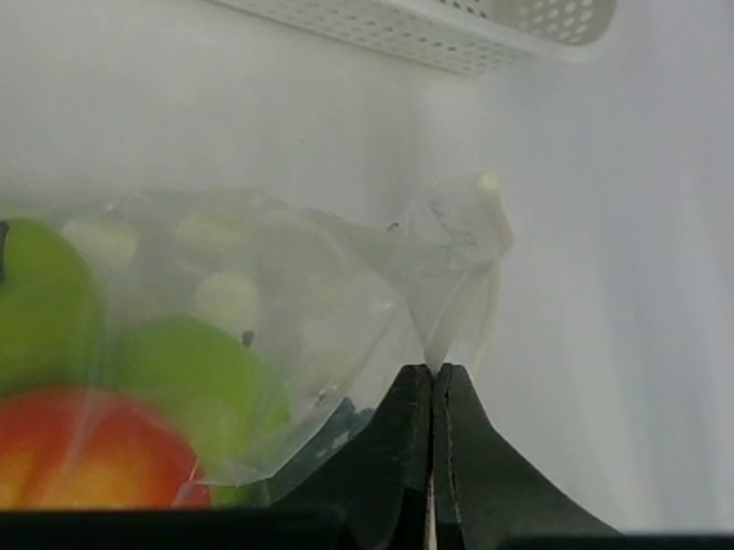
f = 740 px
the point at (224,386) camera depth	32 cm.
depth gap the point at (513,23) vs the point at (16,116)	17 cm.
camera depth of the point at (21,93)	32 cm.
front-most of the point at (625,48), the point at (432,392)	The point at (432,392).
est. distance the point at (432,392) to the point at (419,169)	32 cm.
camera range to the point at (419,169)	44 cm.
